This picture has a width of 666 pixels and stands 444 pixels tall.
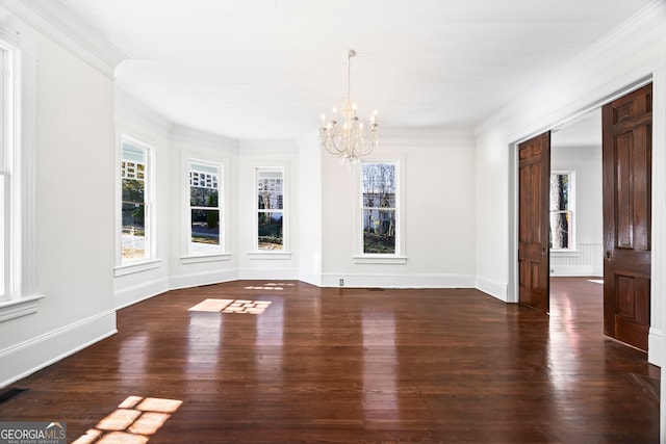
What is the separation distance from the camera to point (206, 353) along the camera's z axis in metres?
3.03

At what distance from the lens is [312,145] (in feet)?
21.1

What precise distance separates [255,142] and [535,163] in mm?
5038

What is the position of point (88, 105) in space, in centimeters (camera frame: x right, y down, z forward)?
(-230, -110, 318)

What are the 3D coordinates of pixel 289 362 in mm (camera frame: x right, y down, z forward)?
(-362, 1177, 2820)

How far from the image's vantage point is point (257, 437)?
1841 millimetres

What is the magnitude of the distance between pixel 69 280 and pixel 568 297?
6.64 meters

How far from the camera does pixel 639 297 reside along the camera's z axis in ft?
10.1

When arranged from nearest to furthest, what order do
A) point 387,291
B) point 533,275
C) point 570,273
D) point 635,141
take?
point 635,141, point 533,275, point 387,291, point 570,273

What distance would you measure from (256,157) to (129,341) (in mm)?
4482

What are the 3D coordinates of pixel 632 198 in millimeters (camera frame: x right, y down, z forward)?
(2799, -224, 3150)

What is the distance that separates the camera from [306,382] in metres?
2.47

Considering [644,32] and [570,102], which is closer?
[644,32]

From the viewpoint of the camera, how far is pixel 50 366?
2693 mm

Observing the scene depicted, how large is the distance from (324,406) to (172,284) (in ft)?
15.5

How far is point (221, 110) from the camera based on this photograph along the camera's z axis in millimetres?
5141

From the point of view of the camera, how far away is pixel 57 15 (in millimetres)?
2703

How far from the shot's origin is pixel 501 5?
8.64 ft

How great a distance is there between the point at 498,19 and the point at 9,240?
4175 millimetres

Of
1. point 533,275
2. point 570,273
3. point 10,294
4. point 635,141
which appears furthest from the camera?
point 570,273

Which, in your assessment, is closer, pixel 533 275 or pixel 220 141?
pixel 533 275

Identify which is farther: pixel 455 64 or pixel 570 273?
pixel 570 273

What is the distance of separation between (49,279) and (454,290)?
17.9 feet
